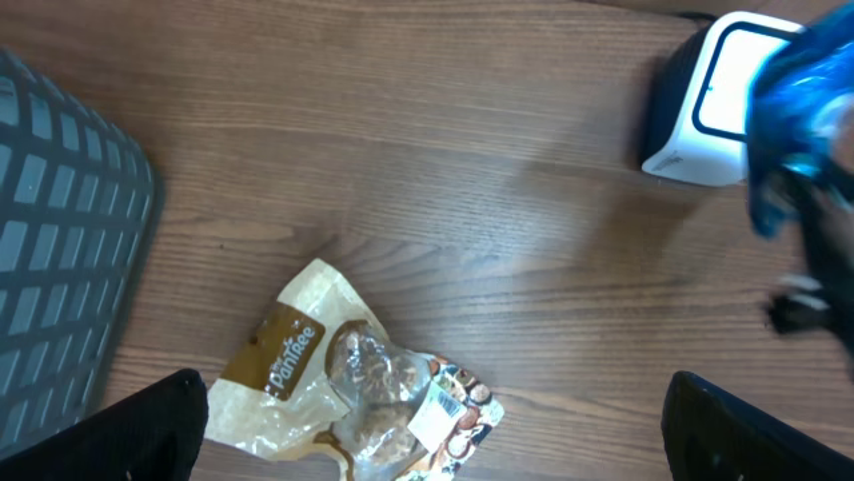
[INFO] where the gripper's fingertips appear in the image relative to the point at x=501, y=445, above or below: Above
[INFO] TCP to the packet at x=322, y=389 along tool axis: 19.4 centimeters
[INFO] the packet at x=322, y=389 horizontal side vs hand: Left
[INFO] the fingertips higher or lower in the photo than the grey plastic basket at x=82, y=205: Lower
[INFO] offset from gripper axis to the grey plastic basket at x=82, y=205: Left by 22.1 centimeters; down by 2.6 centimeters
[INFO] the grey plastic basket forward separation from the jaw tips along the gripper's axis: 18.4 centimeters
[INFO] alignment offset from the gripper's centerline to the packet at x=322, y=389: Left by 8.8 centimeters; down by 19.1 centimeters
